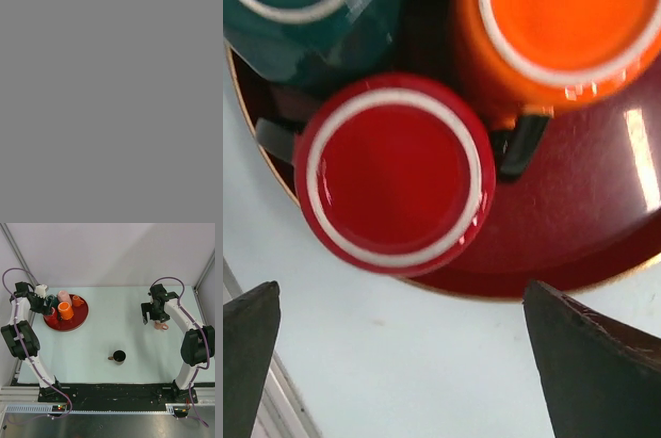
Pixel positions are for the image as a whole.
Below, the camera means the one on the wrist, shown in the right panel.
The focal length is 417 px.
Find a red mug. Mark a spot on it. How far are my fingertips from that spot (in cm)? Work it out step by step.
Where the fingertips would meet: at (401, 285), depth ≈ 14.9 cm
Red mug: at (395, 175), depth ≈ 16.2 cm
Ahead = object depth − fingertip depth = 16.2 − 14.9 = 1.3 cm
Right of the fingertips ≈ -0.3 cm
Down from the fingertips ≈ -4.1 cm
Total distance = √(ahead² + right² + down²) = √(1.3² + (-0.3)² + (-4.1)²) = 4.3 cm
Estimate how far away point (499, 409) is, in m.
0.282
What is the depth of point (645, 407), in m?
0.074
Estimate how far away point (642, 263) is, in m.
0.230
